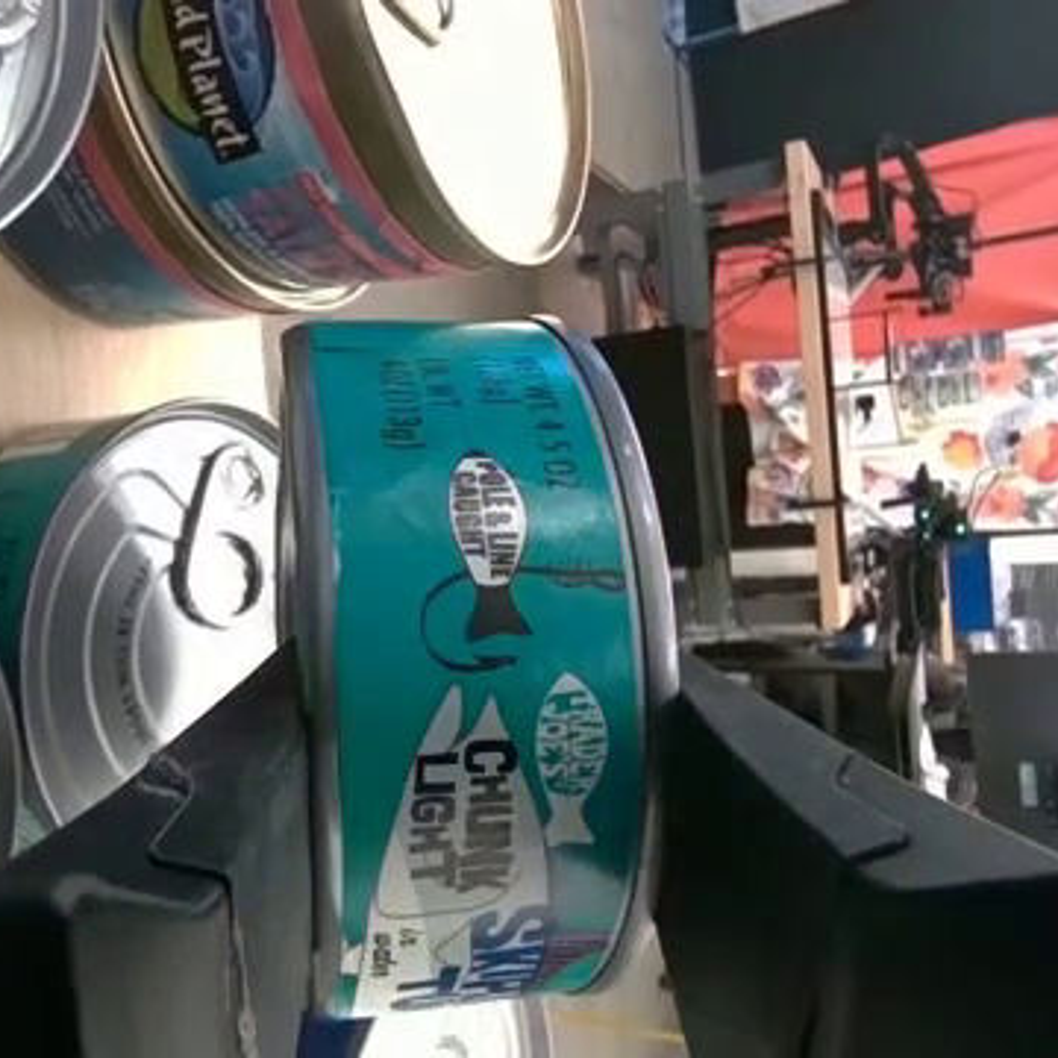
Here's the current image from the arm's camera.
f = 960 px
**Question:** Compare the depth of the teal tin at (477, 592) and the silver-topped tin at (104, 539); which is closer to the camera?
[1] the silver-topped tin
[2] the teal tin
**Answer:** 2

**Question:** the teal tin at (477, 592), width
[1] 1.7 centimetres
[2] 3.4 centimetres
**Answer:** 2

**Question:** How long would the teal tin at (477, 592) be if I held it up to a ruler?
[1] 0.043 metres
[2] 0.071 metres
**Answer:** 2

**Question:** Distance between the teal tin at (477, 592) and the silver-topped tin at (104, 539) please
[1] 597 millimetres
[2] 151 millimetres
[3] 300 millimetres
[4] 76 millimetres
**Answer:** 4

